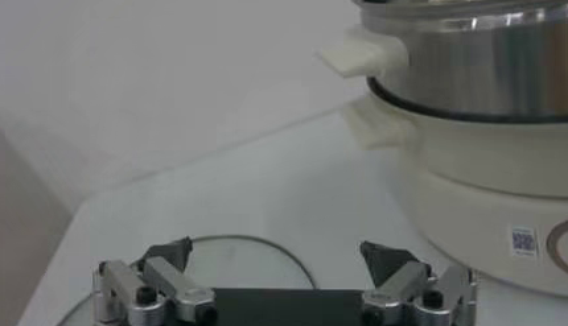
> Is the point at column 263, row 174 nearer the camera than the point at column 493, row 126 is?
No.
> I'd like the distance from the camera to the point at column 235, row 106. Round it. Spell it out.
Sixty-five centimetres.
> If you measured from the camera, would the point at column 177, row 127 or the point at column 459, row 91 be closer?
The point at column 459, row 91.
> Looking at this photo, what's the depth of the point at column 108, row 40? Round it. Spell it out.
Fifty-nine centimetres.
> Checking: how far is the point at column 140, row 174 from my camera right now? Round it. Spell it out.
Sixty-eight centimetres.
